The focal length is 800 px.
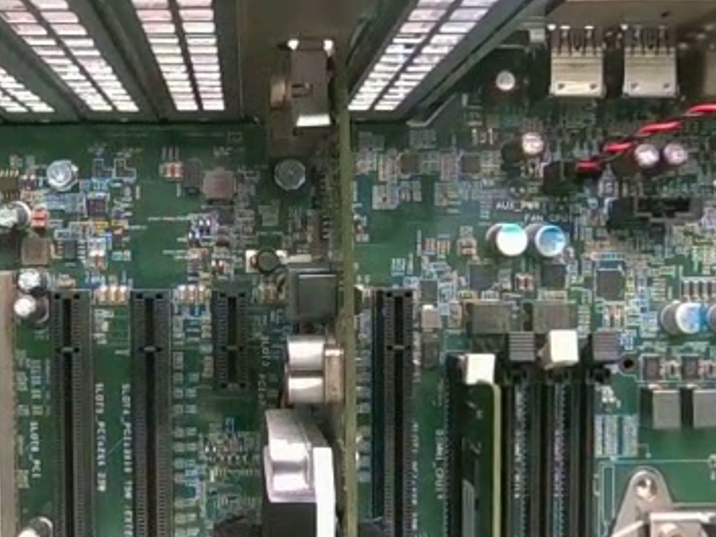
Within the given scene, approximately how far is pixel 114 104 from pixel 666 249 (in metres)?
0.146

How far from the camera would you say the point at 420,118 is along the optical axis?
0.686 feet

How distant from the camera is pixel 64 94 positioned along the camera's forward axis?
17.0 cm

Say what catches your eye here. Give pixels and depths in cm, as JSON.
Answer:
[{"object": "green motherboard", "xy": [114, 214], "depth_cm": 20.1}]

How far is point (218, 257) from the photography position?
20.5 cm

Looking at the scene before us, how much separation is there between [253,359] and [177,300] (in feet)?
0.081

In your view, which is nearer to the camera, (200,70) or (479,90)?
(200,70)

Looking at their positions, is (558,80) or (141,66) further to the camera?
(558,80)

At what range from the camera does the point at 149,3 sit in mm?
113

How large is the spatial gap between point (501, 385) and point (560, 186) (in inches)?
2.14

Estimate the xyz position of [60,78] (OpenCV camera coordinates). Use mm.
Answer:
(-60, -38, 156)

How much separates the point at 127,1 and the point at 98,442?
0.414 feet

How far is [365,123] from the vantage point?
0.210 metres

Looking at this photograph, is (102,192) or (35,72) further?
(102,192)

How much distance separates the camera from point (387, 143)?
0.211m

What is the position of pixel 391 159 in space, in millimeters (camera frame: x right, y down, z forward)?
(8, -28, 211)

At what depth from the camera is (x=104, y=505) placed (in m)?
0.200

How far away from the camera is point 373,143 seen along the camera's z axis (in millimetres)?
211
